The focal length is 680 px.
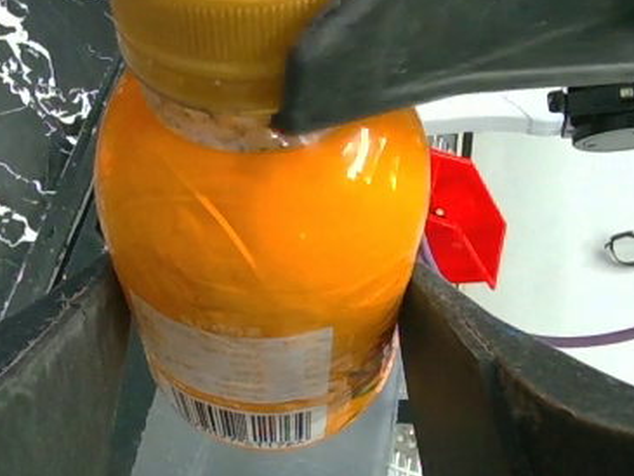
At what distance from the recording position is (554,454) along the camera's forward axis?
0.223 ft

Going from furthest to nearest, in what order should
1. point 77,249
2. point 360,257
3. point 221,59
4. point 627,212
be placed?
point 627,212 → point 77,249 → point 360,257 → point 221,59

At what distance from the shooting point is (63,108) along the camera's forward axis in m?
0.514

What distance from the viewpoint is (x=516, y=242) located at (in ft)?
7.858

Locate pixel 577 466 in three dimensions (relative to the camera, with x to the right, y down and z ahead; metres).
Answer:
(0.023, 0.020, 0.063)

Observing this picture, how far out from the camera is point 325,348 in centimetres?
12.4

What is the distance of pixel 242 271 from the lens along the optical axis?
10.5 cm

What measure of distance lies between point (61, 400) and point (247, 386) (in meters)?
0.046

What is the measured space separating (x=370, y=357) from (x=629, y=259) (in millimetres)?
2359

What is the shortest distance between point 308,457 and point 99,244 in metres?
0.330

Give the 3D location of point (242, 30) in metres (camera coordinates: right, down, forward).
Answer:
(-0.009, -0.025, 0.079)

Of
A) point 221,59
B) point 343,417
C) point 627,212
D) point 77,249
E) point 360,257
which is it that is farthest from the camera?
point 627,212

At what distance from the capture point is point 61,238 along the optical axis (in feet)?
1.654

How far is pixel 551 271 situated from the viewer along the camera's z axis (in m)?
2.348

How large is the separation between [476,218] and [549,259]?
58.45 inches

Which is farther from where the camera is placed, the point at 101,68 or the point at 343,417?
the point at 101,68

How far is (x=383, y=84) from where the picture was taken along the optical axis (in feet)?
0.277

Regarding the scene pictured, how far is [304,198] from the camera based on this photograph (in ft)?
0.329

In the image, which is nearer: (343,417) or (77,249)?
(343,417)

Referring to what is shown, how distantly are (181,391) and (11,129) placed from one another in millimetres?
402

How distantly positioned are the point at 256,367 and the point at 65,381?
0.135 feet

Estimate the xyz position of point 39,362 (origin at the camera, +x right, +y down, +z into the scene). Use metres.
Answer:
(-0.035, 0.016, 0.085)
